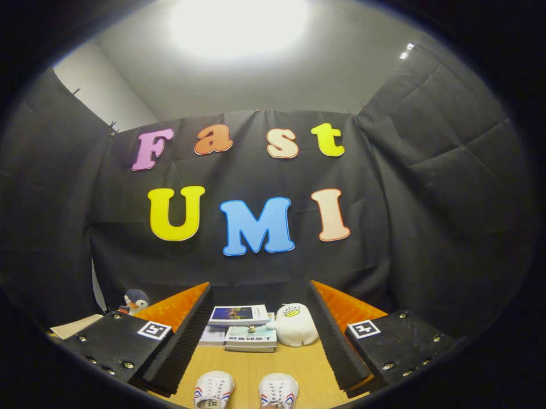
the point at (284, 144) minus the penguin toy at (136, 301) depth	59 centimetres.
the white plush toy at (295, 324) depth (from camera)	47 centimetres.
true distance the white plush toy at (295, 324) to the penguin toy at (136, 301)	58 centimetres.
the point at (159, 107) camera depth	197 centimetres.
closer: the point at (172, 290) or the point at (115, 139)	The point at (172, 290).
